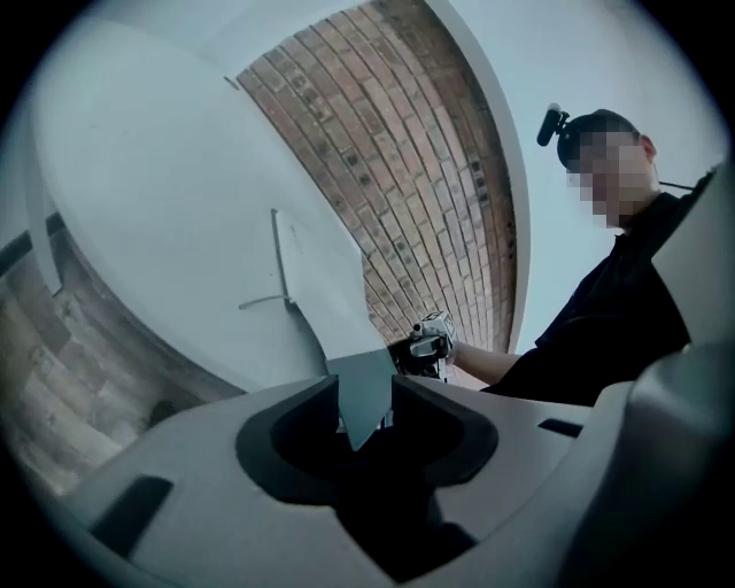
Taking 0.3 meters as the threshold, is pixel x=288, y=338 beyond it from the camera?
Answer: no
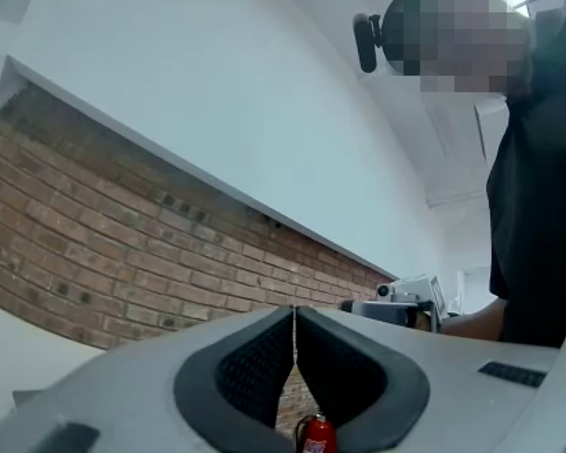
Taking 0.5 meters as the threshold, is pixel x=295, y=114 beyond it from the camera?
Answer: yes
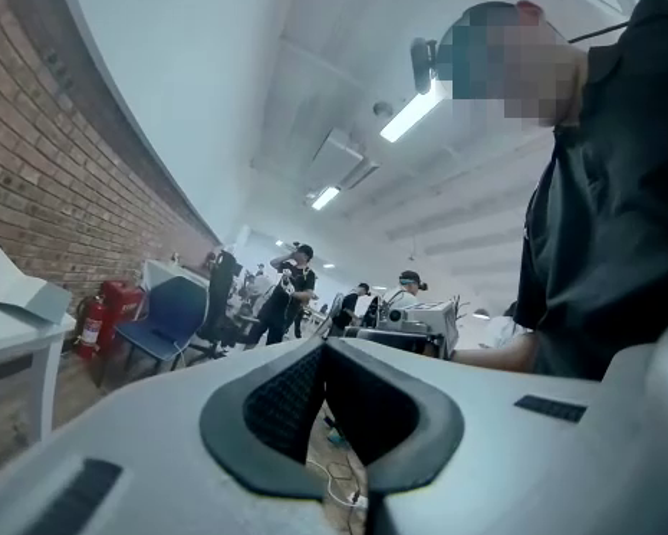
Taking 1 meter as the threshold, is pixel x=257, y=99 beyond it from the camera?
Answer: yes
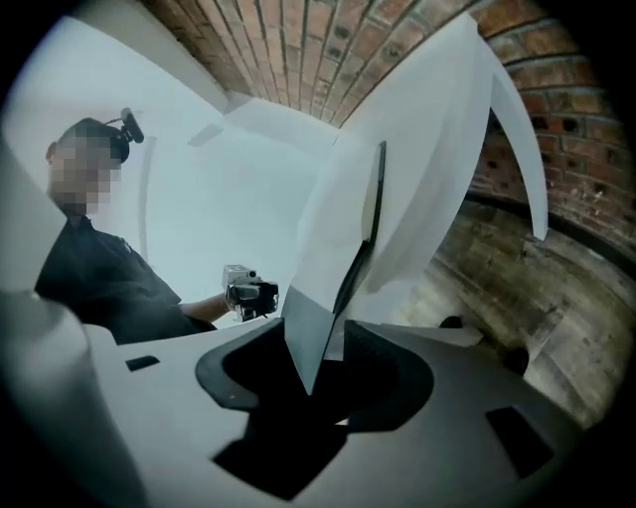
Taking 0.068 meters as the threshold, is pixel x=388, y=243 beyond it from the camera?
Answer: yes
